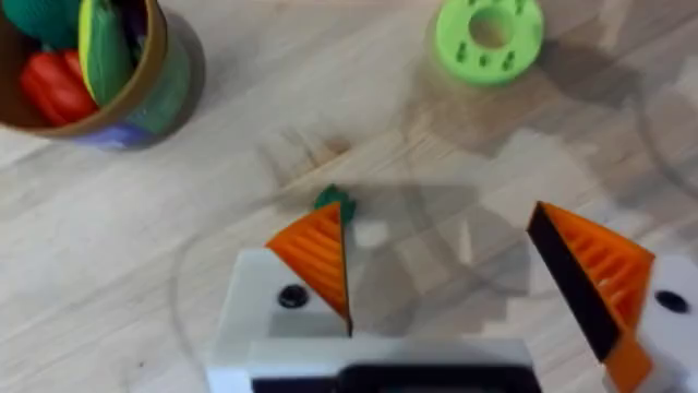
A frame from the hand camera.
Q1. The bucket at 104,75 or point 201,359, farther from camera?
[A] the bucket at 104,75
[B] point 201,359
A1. B

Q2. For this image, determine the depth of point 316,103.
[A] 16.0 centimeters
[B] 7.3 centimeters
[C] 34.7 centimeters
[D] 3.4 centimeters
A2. C

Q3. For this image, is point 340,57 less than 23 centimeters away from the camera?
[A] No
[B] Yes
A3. A

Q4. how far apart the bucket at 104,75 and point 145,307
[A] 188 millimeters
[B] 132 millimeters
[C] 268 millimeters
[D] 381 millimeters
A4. A

